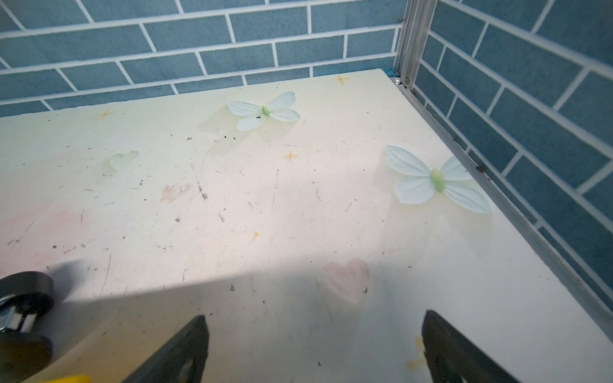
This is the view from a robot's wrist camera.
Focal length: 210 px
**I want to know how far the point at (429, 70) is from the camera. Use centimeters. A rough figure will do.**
About 35 centimetres

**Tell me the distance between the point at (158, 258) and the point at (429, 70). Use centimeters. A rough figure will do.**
About 44 centimetres

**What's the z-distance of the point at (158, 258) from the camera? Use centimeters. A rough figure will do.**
About 18 centimetres

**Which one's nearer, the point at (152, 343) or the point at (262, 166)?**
The point at (152, 343)

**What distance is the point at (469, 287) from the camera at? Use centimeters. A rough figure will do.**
About 16 centimetres

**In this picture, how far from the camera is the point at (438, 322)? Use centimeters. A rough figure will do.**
About 8 centimetres

